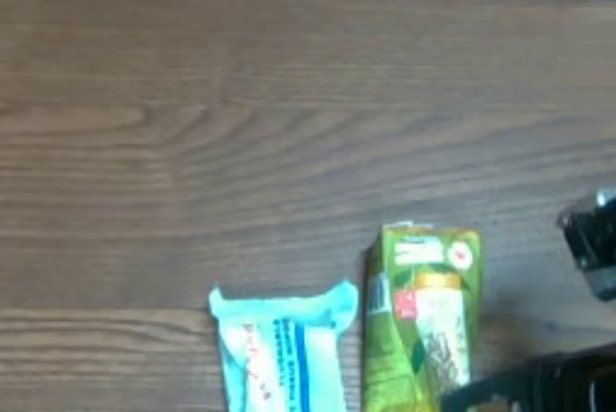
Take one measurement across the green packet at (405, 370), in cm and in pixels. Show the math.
Real size: about 5.2 cm
Opposite edges: (365, 371), (470, 369)
Apparent size = sqrt((470 - 365)^2 + (371 - 369)^2) = 105 px
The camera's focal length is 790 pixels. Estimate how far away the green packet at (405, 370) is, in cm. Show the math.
Distance from the camera = focal length * real size / apparent size = 790 * 5.2 / 105 = 39.1 cm
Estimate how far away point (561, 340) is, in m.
0.433
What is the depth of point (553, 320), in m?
0.438
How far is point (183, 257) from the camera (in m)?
0.439
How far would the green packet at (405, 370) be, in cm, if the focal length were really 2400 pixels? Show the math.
Distance from the camera = focal length * real size / apparent size = 2400 * 5.2 / 105 = 118.9 cm
